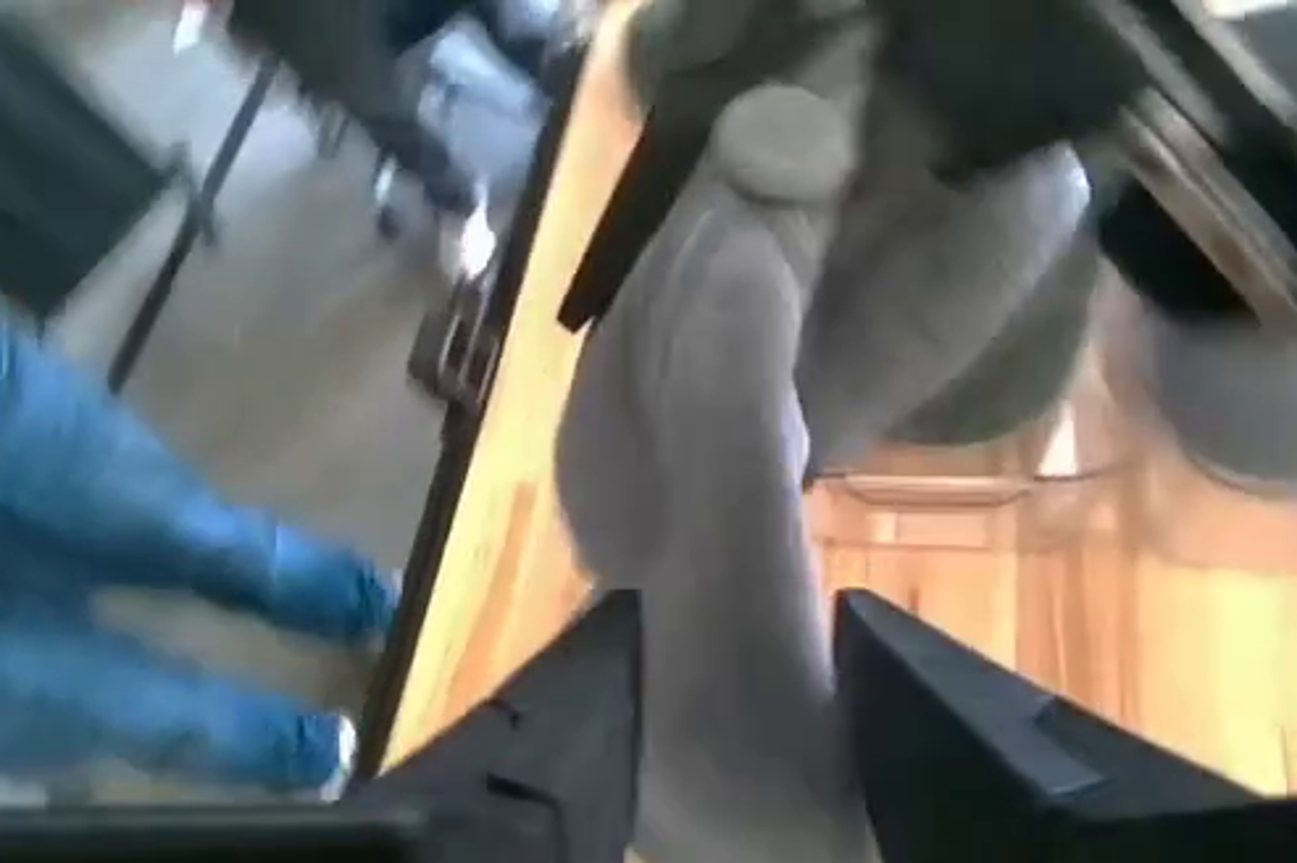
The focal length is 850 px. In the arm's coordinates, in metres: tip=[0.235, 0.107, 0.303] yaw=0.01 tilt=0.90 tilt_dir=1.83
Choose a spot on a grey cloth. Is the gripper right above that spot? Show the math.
Grey cloth: pixel (682, 448)
Spot straight below the gripper: (752, 615)
Gap right in the picture: about -0.004 m
Gap up in the picture: about 0.016 m
Picture right, in the arm's axes = (cos(yaw), sin(yaw)) = (cos(0.01), sin(0.01)) = (1.000, 0.010)
Picture up, in the arm's axes = (-sin(yaw), cos(yaw)) = (-0.010, 1.000)
Move = gap right * picture right + gap up * picture up = -0.004 * (1.000, 0.010) + 0.016 * (-0.010, 1.000) = (-0.004, 0.016) m
Target = tip + move = (0.235, 0.107) + (-0.004, 0.016) = (0.231, 0.123) m
Length of the move = sqrt((-0.004)^2 + 0.016^2) = 0.016 m
Lined up (within 0.02 m)? 0.016 < 0.02, so yes
